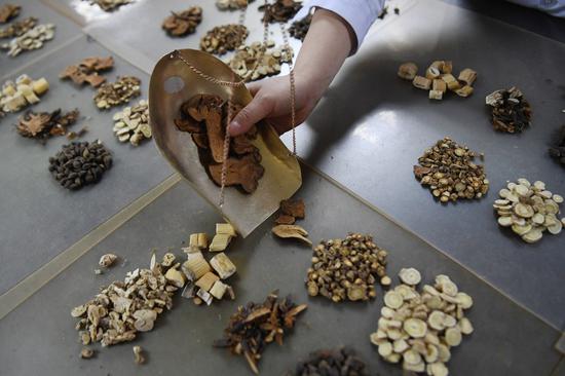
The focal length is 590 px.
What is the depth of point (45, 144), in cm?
78.5
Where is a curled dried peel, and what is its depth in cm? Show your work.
Pixel: (292, 232)
Opposite edges: (272, 228), (311, 242)
Size in pixels = √((311 - 272)² + (242 - 228)²) = 41 px
Physical size ≈ 4.5 cm
Depth = focal length · physical size / size in pixels = 590 · 4.5 / 41 = 64.8 cm
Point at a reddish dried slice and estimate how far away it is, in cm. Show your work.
Pixel: (239, 173)
Opposite edges: (210, 172), (262, 174)
Size in pixels = √((262 - 210)² + (174 - 172)²) = 52 px
Physical size ≈ 5.7 cm
Depth = focal length · physical size / size in pixels = 590 · 5.7 / 52 = 64.7 cm
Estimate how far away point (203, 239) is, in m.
0.634
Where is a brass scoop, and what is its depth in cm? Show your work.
Pixel: (186, 152)
Opposite edges: (159, 60), (270, 214)
Size in pixels = √((270 - 159)² + (214 - 60)²) = 190 px
Physical size ≈ 20.4 cm
Depth = focal length · physical size / size in pixels = 590 · 20.4 / 190 = 63.3 cm
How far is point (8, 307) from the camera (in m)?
0.629
